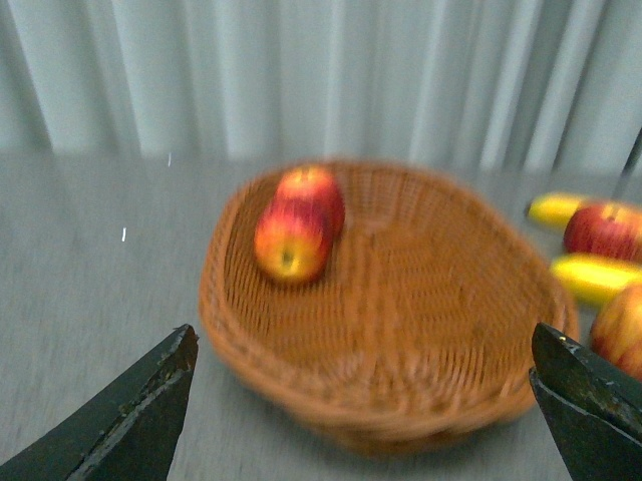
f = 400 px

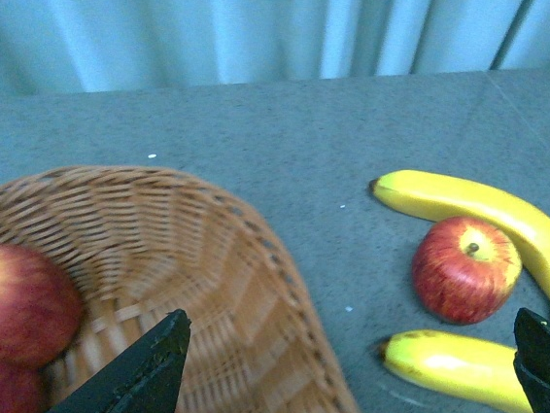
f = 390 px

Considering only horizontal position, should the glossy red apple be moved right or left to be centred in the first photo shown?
left
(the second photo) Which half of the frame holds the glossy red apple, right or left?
left
